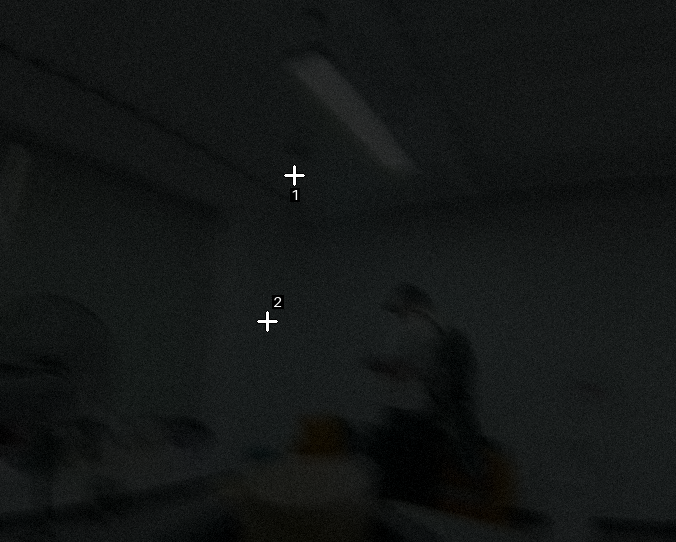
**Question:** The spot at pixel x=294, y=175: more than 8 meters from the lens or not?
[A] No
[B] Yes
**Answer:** A

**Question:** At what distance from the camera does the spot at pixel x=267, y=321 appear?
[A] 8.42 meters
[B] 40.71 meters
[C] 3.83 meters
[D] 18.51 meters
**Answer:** C

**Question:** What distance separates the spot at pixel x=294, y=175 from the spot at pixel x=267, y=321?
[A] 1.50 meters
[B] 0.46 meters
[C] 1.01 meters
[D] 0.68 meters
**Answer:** A

